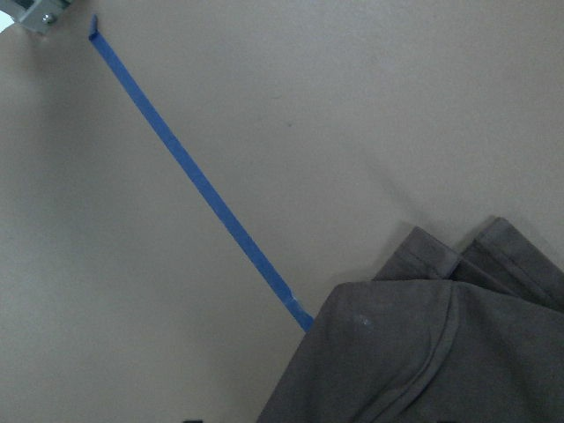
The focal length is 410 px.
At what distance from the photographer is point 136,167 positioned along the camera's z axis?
0.30 metres

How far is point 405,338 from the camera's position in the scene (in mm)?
252

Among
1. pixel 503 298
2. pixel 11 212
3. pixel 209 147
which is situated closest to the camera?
pixel 503 298

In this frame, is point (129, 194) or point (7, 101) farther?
point (7, 101)

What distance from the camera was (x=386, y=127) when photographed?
0.851 feet

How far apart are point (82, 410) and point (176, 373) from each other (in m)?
0.09

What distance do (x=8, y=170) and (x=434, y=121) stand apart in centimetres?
32.7

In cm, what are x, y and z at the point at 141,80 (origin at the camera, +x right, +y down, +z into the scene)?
(-10.5, -9.6, 30.2)

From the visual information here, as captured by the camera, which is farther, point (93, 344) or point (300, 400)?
point (93, 344)

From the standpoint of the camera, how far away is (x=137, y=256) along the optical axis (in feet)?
0.98

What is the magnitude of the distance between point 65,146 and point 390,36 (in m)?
0.25

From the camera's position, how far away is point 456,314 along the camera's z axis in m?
0.24

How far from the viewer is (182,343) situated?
29.0 cm

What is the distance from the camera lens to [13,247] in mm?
327

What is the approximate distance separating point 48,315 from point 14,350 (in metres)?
0.04

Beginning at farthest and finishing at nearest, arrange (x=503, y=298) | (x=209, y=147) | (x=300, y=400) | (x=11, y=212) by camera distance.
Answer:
(x=11, y=212) > (x=209, y=147) > (x=300, y=400) > (x=503, y=298)

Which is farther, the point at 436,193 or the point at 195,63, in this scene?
the point at 195,63

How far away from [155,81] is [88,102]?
5.9cm

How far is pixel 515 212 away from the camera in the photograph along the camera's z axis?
0.790ft

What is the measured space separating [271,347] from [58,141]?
22.7 centimetres

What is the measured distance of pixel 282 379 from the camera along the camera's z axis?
0.26 metres

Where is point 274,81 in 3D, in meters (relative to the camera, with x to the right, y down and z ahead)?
(-0.006, -0.088, 0.277)

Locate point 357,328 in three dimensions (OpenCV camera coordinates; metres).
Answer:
(0.047, 0.075, 0.257)
